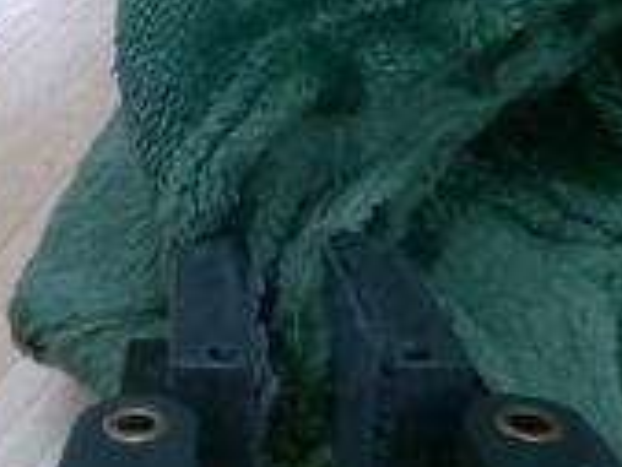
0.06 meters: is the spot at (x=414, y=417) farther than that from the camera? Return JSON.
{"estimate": true}
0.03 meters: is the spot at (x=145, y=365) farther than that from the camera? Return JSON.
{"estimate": true}
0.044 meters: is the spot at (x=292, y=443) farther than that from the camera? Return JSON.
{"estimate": true}
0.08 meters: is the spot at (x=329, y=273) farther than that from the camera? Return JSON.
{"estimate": true}
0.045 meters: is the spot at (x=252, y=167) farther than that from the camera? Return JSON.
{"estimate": true}
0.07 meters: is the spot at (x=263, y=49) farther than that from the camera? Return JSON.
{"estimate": true}
